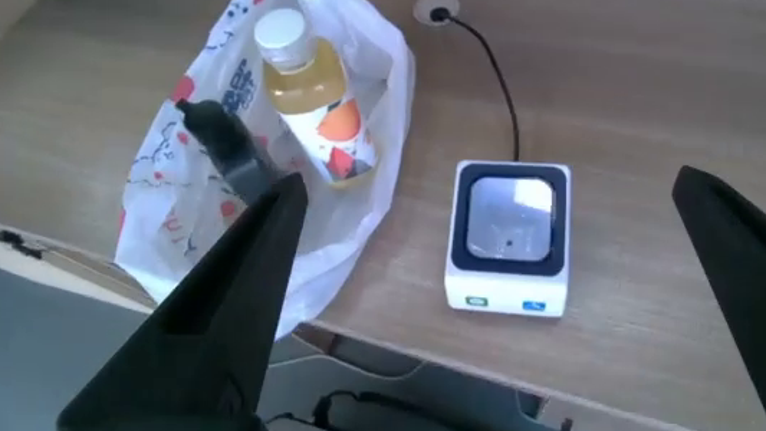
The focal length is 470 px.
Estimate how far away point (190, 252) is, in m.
0.40
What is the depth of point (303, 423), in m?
0.85
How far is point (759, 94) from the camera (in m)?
0.49
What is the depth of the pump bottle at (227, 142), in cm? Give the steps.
Real size ≈ 3.7 cm
Edges: (209, 157), (246, 129)
Apparent size = √((246 − 209)² + (157 − 129)²) = 46 px
Distance from the camera = focal length × real size ÷ apparent size = 470 × 3.7 ÷ 46 = 37.8 cm
